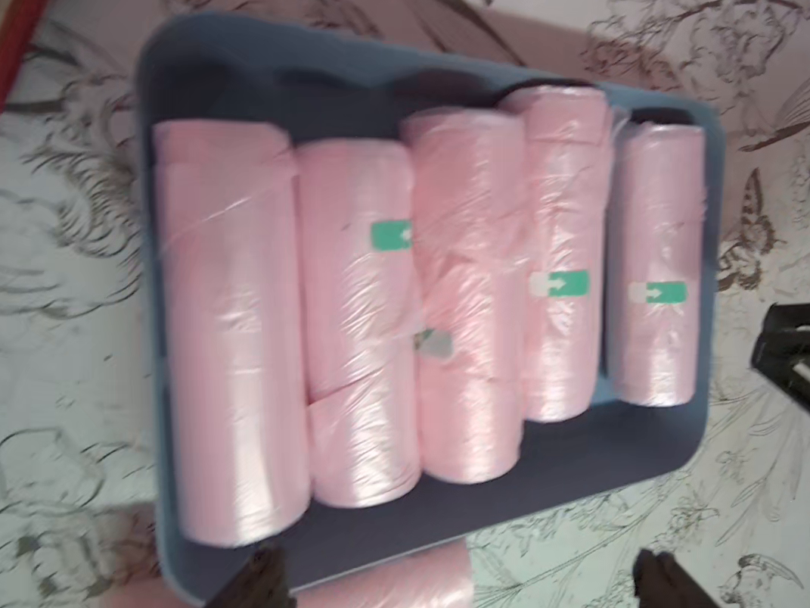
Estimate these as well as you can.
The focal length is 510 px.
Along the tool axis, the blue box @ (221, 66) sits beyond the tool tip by 0.13 metres.
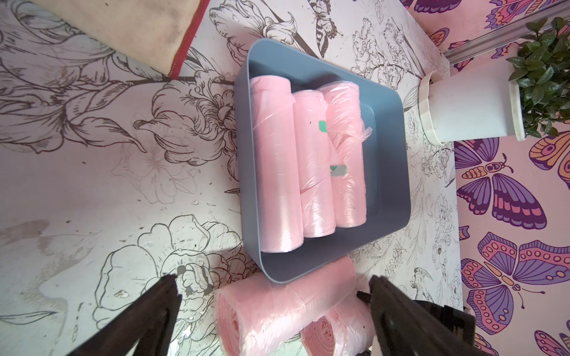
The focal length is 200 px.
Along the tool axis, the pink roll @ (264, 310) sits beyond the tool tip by 0.02 metres.
